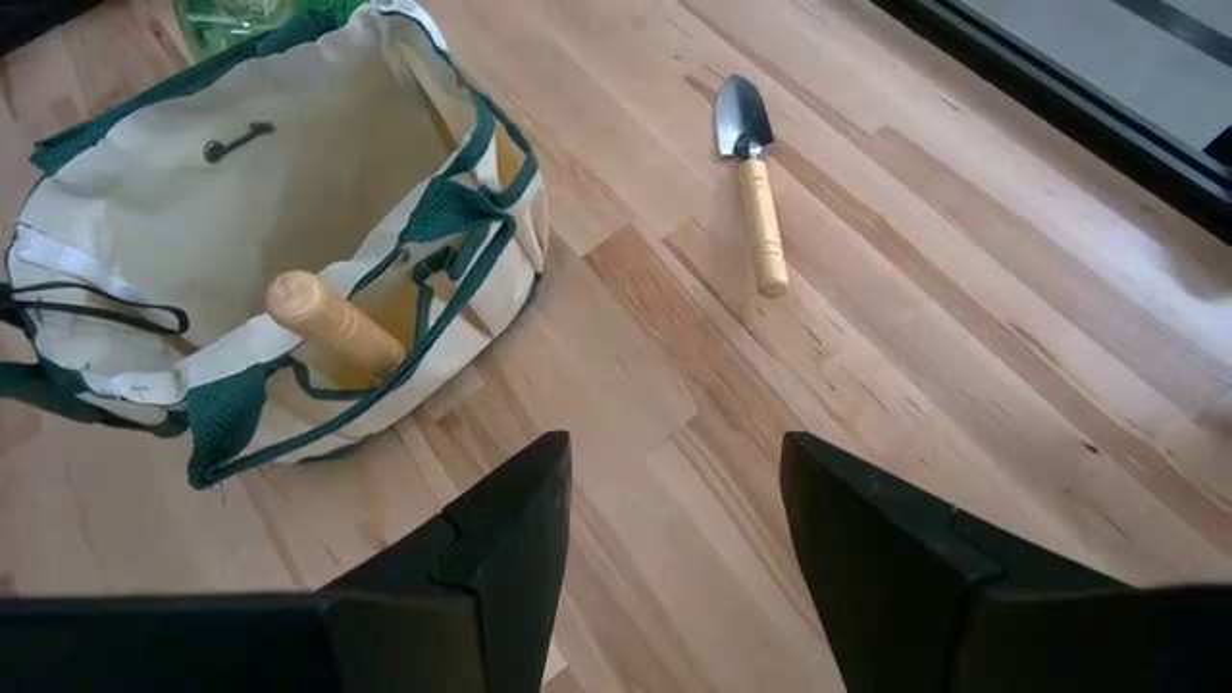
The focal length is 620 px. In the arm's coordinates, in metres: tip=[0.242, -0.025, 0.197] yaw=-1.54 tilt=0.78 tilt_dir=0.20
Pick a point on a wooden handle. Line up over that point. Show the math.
Wooden handle: pixel (339, 330)
Going straight down, the gripper lands at: (722, 555)
Error right in the picture: about -0.108 m
Error up in the picture: about 0.053 m
Picture right, in the arm's axes = (cos(yaw), sin(yaw)) = (cos(-1.54), sin(-1.54)) = (0.031, -1.000)
Picture up, in the arm's axes = (-sin(yaw), cos(yaw)) = (1.000, 0.031)
Move = error right * picture right + error up * picture up = -0.108 * (0.031, -1.000) + 0.053 * (1.000, 0.031) = (0.050, 0.110) m
Goal = tip + move = (0.242, -0.025) + (0.050, 0.110) = (0.292, 0.085) m
Length of the move = sqrt(0.050^2 + 0.110^2) = 0.121 m
Lined up to begin with (within 0.02 m)? 0.121 >= 0.02, so no
